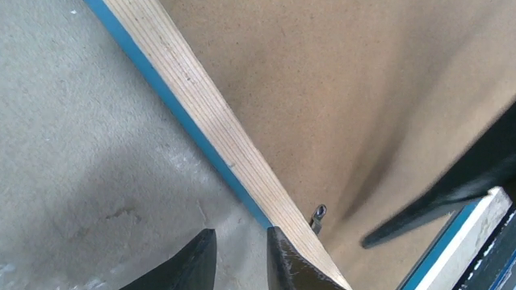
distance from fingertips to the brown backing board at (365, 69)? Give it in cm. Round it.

10 cm.

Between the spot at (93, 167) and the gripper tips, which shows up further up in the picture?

The spot at (93, 167).

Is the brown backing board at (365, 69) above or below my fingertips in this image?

Above.

